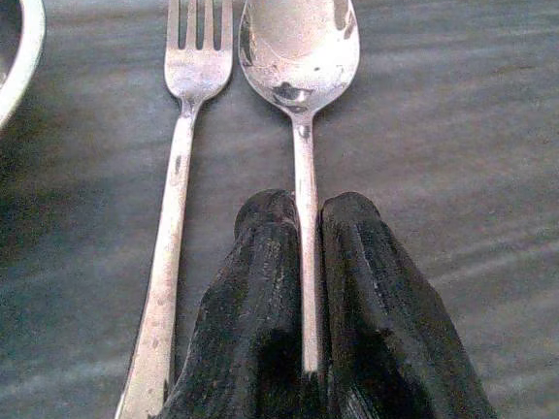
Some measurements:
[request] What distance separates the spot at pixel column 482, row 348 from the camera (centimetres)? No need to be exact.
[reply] 9
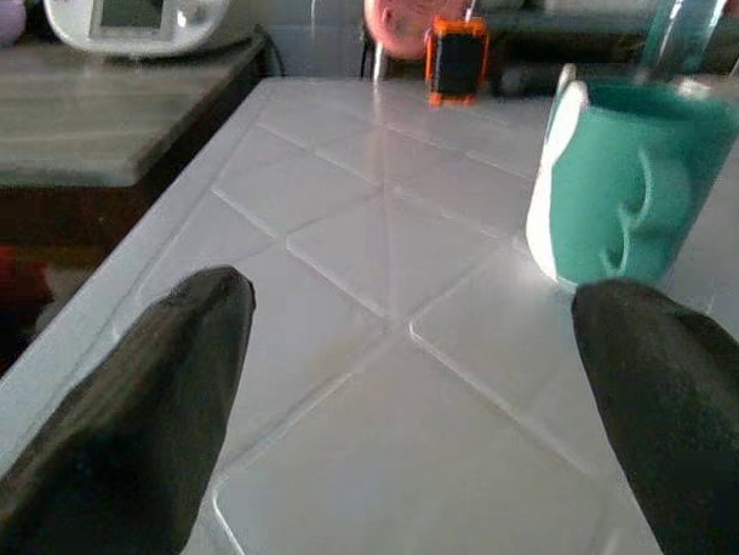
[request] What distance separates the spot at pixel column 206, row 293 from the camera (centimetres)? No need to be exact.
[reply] 8
